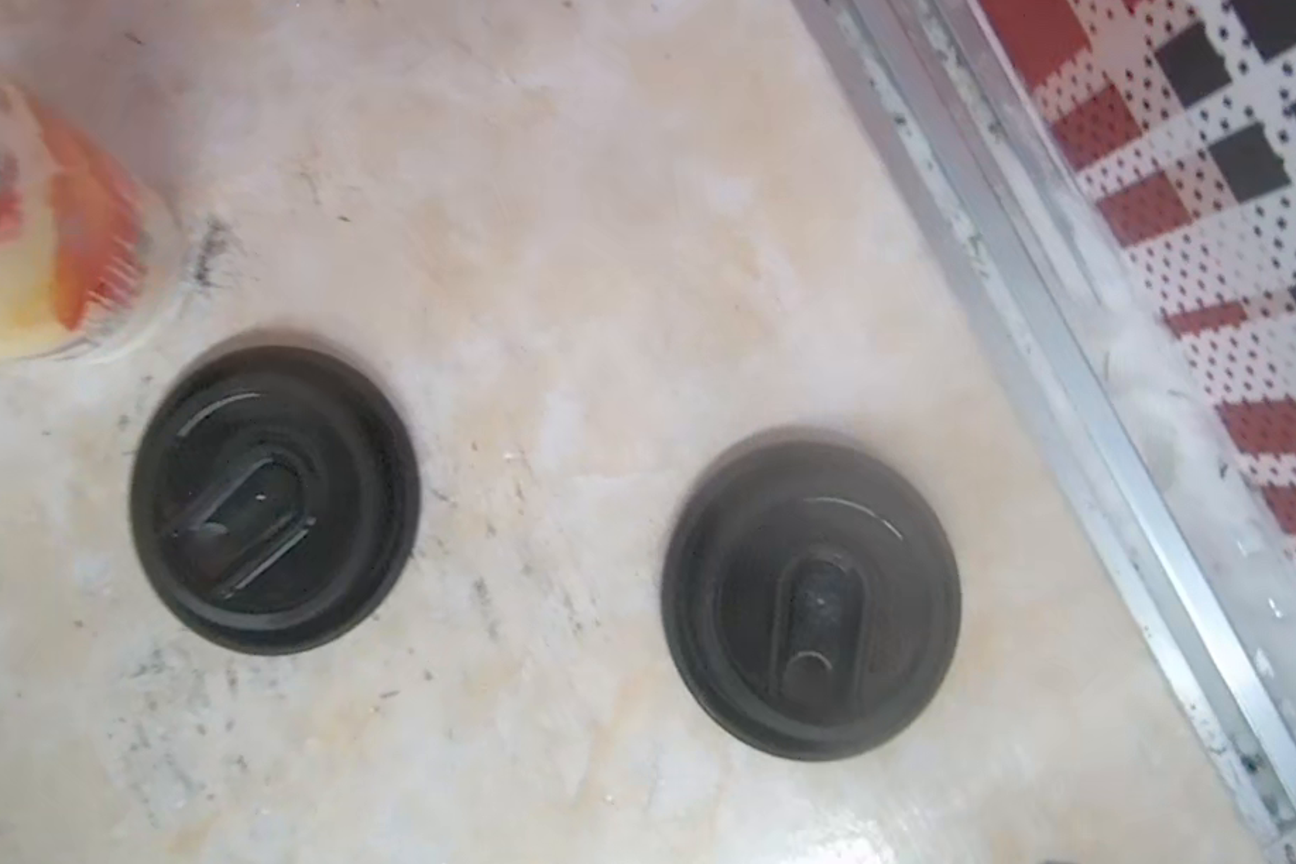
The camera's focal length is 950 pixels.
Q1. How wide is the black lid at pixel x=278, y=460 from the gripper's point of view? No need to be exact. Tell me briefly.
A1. roughly 3 inches

